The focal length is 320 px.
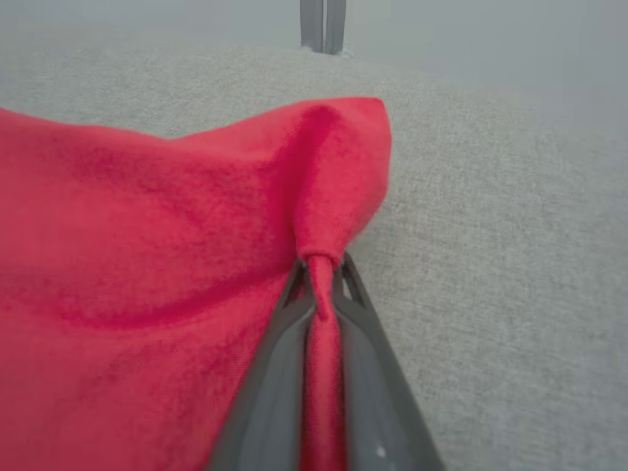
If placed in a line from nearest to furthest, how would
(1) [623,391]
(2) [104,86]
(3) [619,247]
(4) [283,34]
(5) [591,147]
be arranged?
(1) [623,391] < (3) [619,247] < (5) [591,147] < (2) [104,86] < (4) [283,34]

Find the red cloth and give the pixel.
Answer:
(122, 261)

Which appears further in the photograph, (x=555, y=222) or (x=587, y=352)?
(x=555, y=222)

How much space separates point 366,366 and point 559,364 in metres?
0.093

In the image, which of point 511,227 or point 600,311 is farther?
point 511,227

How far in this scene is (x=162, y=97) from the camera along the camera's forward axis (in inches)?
8.23

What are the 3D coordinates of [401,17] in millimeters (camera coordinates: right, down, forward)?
(135, -337, 493)

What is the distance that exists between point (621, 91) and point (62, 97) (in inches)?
27.65

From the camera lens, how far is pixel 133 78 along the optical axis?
8.85 inches

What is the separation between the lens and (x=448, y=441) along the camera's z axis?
0.099m

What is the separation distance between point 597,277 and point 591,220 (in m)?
0.035

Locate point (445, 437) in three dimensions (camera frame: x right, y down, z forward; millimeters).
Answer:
(41, 63, 100)

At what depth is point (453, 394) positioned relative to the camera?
0.350ft

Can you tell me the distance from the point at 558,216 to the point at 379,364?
14.4cm

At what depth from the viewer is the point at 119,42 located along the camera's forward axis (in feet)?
0.877

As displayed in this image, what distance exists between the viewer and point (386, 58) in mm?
538

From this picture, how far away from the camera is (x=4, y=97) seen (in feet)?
0.682

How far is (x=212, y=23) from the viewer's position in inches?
22.87
